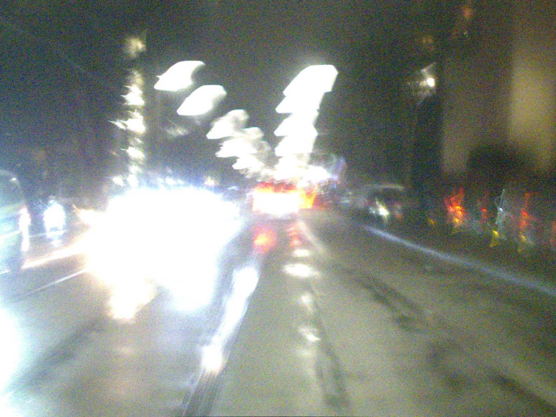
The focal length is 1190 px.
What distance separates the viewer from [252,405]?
818 centimetres

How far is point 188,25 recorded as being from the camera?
6029 cm

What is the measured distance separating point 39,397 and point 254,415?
1.68 meters

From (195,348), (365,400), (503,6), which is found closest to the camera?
(365,400)

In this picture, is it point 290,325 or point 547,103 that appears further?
point 547,103

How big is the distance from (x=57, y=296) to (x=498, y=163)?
98.3 feet

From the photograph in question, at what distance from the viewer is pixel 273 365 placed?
9.91 metres

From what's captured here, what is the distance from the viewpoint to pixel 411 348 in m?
11.1

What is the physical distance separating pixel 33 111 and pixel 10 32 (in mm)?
17971

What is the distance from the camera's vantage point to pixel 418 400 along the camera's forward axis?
8370 mm

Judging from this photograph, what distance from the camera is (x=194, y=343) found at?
36.9 ft

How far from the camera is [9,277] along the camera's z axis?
18663 mm

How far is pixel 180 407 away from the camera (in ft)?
26.5

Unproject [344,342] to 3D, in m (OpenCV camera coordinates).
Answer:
(0.64, 1.28, 11.41)

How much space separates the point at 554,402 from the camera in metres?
8.43

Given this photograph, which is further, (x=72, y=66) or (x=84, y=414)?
(x=72, y=66)

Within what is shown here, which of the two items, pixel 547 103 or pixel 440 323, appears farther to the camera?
pixel 547 103

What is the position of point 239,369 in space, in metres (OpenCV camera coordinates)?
(-0.31, 1.29, 9.62)

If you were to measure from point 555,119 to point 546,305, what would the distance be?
156 ft

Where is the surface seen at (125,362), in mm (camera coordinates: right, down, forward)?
(-1275, 1282, 9971)

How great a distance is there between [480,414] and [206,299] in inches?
331

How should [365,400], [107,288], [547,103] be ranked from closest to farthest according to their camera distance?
[365,400] → [107,288] → [547,103]

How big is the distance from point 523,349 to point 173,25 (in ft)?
166
